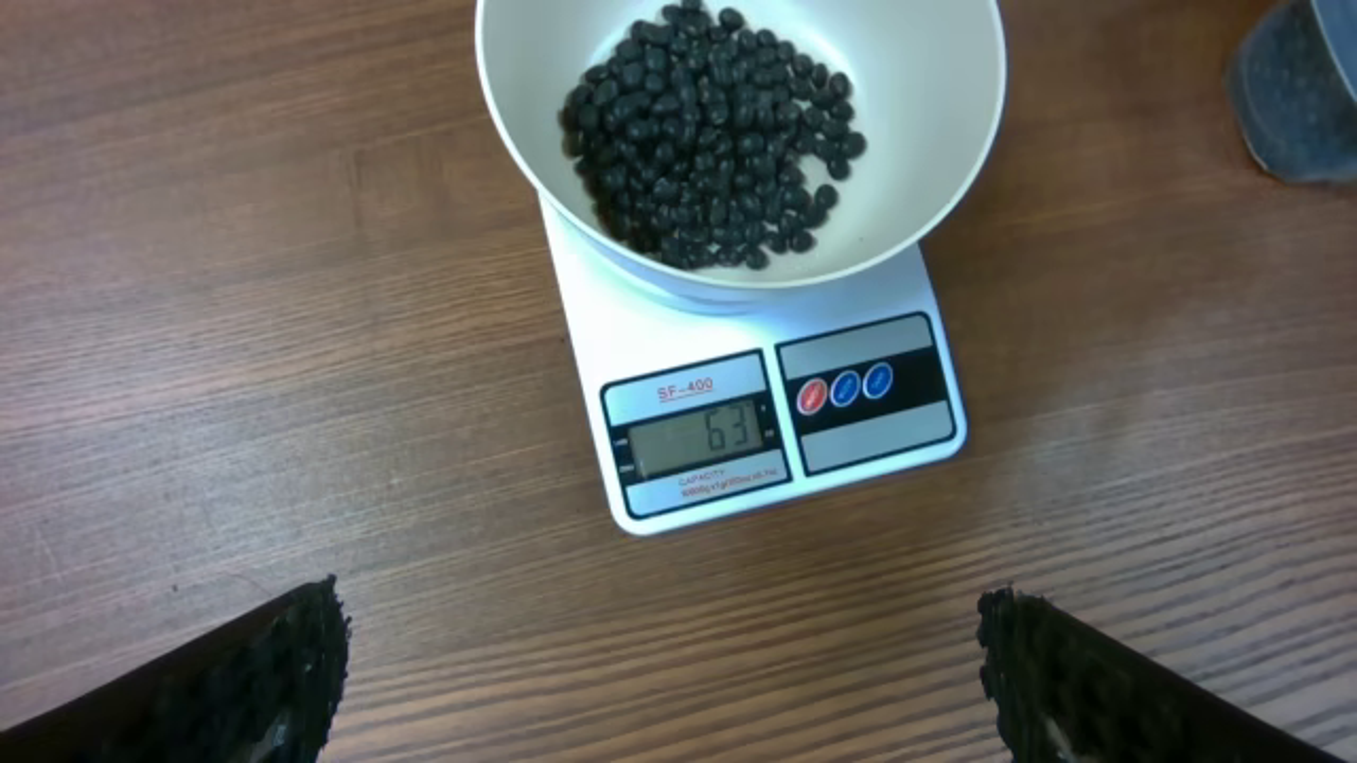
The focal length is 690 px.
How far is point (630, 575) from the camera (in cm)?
28.3
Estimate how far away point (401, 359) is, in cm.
29.2
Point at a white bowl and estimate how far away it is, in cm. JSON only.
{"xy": [917, 49], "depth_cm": 25.6}
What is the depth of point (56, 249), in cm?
29.0
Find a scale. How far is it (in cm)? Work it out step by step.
Pixel: (785, 401)
Edges: (580, 372), (931, 290)
Size in the image = √((931 − 580)² + (372 − 290)²) = 360 px
Real size ≈ 15.0 cm
Depth = focal length × real size / size in the image = 690 × 15.0 / 360 = 28.8 cm
